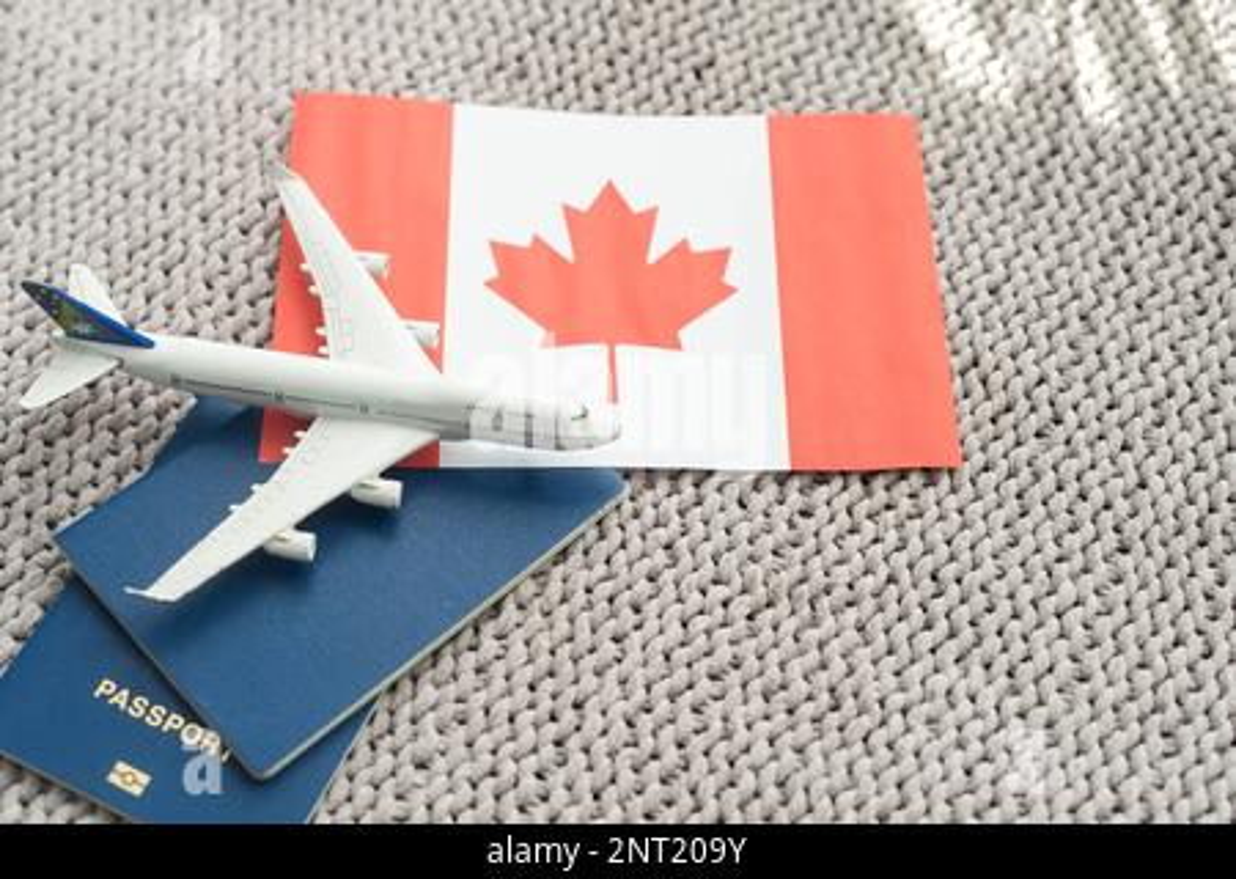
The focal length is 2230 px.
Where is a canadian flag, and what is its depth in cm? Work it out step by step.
Location: (649, 276)
Edge pixels: (292, 166), (946, 347)
Apparent span = √((946 − 292)² + (347 − 166)²) = 679 px
Physical span ≈ 19.6 cm
Depth = focal length × physical span / apparent span = 2230 × 19.6 / 679 = 64.4 cm
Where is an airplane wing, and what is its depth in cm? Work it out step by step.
Location: (292, 495)
Edge pixels: (144, 597), (394, 424)
Apparent span = √((394 − 144)² + (597 − 424)²) = 304 px
Physical span ≈ 8.0 cm
Depth = focal length × physical span / apparent span = 2230 × 8.0 / 304 = 58.7 cm
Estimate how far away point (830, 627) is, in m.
0.601
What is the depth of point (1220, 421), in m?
0.631
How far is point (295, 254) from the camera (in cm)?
64.3
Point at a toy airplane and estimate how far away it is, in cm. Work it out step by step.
Location: (330, 388)
Edge pixels: (50, 366), (616, 432)
Apparent span = √((616 − 50)² + (432 − 366)²) = 570 px
Physical span ≈ 15.3 cm
Depth = focal length × physical span / apparent span = 2230 × 15.3 / 570 = 59.9 cm
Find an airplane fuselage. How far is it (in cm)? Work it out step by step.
Location: (355, 394)
Edge pixels: (59, 339), (613, 432)
Apparent span = √((613 − 59)² + (432 − 339)²) = 562 px
Physical span ≈ 15.1 cm
Depth = focal length × physical span / apparent span = 2230 × 15.1 / 562 = 59.9 cm
